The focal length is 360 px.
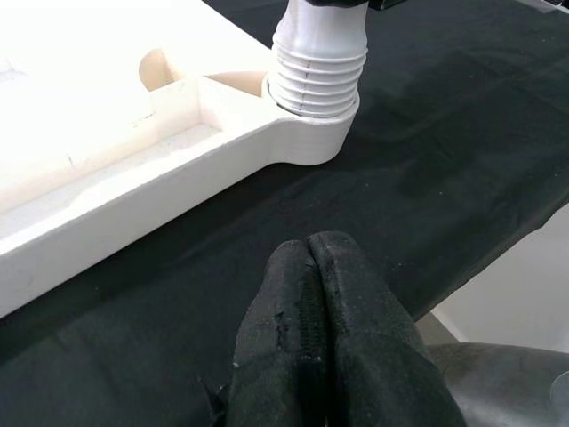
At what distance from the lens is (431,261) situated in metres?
0.237

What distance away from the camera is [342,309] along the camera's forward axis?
6.6cm

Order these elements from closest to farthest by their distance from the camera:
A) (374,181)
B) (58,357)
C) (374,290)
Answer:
(374,290), (58,357), (374,181)

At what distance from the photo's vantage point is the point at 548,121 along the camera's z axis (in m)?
0.341

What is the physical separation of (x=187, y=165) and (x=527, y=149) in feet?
0.954

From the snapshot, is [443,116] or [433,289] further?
[443,116]

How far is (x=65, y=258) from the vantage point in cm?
18.7

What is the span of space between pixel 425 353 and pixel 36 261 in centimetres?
18.5

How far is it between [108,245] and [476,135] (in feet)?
0.994

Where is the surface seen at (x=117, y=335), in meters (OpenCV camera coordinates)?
(-0.091, 0.067, 0.193)

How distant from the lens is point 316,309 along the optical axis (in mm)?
68

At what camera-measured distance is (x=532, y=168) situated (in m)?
0.299

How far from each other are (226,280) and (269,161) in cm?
9.2

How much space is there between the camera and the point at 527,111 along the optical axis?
0.346 metres

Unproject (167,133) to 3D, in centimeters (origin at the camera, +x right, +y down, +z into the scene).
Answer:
(-8.9, -5.9, 27.1)

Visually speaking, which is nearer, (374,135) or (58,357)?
(58,357)

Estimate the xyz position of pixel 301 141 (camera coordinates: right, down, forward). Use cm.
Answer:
(1.1, -4.7, 24.6)

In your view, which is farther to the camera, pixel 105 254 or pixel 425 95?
pixel 425 95

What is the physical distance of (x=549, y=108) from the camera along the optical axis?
0.354 metres

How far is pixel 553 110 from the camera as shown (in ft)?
1.160

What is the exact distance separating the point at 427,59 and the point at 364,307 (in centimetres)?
38.1

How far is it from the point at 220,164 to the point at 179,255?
0.201 ft

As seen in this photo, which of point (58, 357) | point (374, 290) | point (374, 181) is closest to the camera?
point (374, 290)
